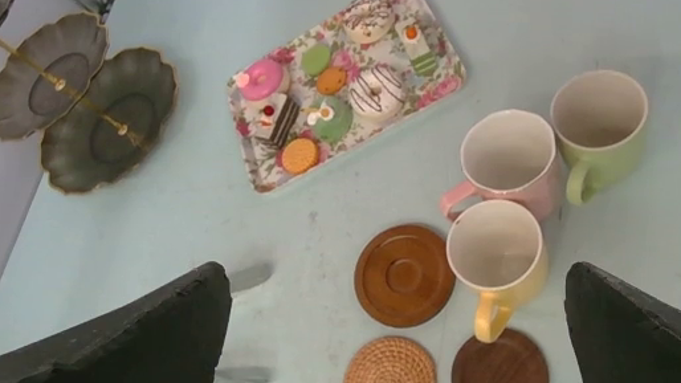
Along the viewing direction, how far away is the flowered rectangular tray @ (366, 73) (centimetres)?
About 69.2 centimetres.
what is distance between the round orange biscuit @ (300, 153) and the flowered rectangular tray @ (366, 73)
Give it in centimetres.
I'd say 12.7 centimetres.
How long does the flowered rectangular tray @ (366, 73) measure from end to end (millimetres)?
Maybe 301 millimetres.
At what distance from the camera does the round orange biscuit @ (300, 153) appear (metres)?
Maybe 0.705 metres.
